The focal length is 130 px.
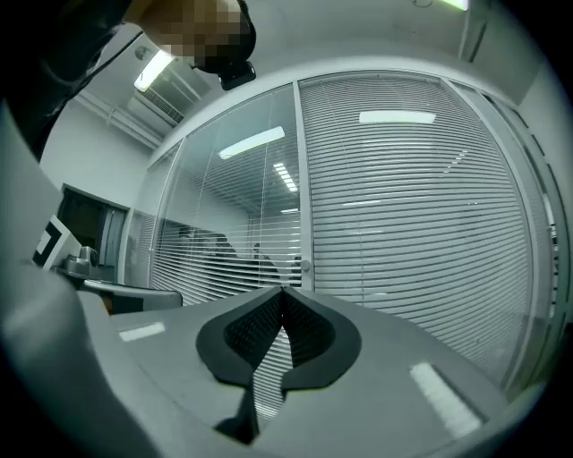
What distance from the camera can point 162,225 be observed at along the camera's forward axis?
791 mm

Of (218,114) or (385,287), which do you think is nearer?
(385,287)

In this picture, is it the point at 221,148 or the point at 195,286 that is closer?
the point at 195,286

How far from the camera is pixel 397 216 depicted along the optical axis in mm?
357

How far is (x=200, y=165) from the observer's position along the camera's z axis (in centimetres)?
78.0

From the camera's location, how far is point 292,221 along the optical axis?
18.97 inches

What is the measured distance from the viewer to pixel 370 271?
356 mm

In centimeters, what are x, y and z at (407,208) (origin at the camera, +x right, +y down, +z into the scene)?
(38.9, -5.5, 34.8)

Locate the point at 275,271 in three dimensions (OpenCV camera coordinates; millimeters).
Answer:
(-41, 160, 458)

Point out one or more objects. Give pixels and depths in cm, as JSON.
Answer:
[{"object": "frame post", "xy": [304, 179], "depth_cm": 46.6}]

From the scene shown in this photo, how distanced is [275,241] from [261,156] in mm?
411

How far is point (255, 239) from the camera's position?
51.5 cm

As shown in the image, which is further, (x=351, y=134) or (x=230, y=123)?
(x=230, y=123)

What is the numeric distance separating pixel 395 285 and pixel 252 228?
0.531 metres

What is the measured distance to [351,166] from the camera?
446 mm

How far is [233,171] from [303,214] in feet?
1.521

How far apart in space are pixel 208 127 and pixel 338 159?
1.154 meters

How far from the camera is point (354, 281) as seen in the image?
36.5 cm
